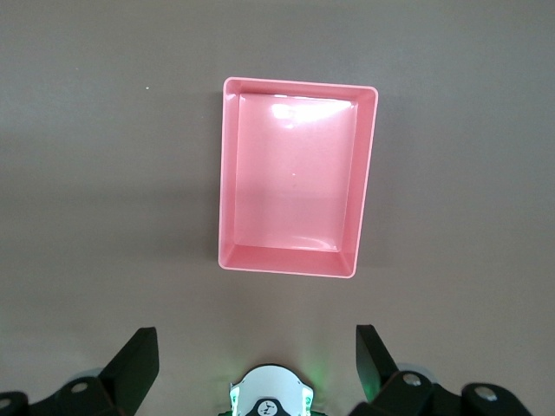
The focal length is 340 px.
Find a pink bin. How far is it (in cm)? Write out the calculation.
Location: (227, 191)
Edges: (287, 273), (301, 82)
Size in pixels = sqrt((301 - 287)**2 + (273 - 82)**2) = 192 px
Physical size ~ 32.8 cm
Depth = focal length * physical size / size in pixels = 340 * 32.8 / 192 = 58.1 cm
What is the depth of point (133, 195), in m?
0.670
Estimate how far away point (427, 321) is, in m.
0.715
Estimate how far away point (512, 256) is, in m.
0.673
